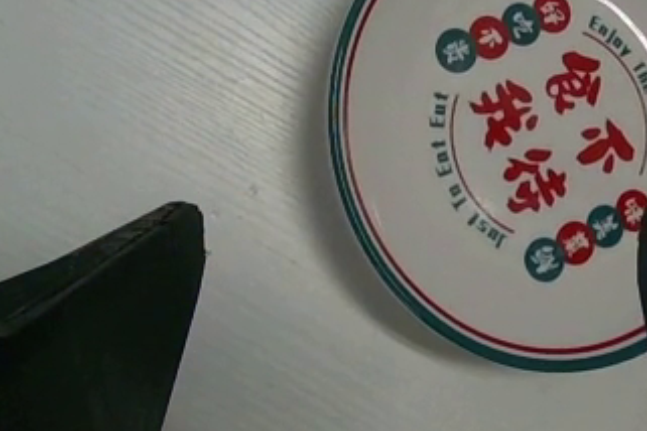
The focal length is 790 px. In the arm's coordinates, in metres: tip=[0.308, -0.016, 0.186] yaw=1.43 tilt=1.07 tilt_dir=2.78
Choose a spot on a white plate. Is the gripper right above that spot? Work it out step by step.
White plate: pixel (543, 77)
Going straight down, the gripper lands at: (263, 236)
Offset right in the picture ≈ 0.113 m
Offset up in the picture ≈ 0.068 m
Picture right, in the arm's axes = (cos(yaw), sin(yaw)) = (cos(1.43), sin(1.43)) = (0.140, 0.990)
Picture up, in the arm's axes = (-sin(yaw), cos(yaw)) = (-0.990, 0.140)
Move = offset right × picture right + offset up × picture up = 0.113 × (0.140, 0.990) + 0.068 × (-0.990, 0.140) = (-0.052, 0.121) m
New position = tip + move = (0.308, -0.016) + (-0.052, 0.121) = (0.256, 0.105) m
Length of the move = √((-0.052)² + 0.121²) = 0.132 m
Lined up (within 0.02 m)? 0.132 ≥ 0.02, so no
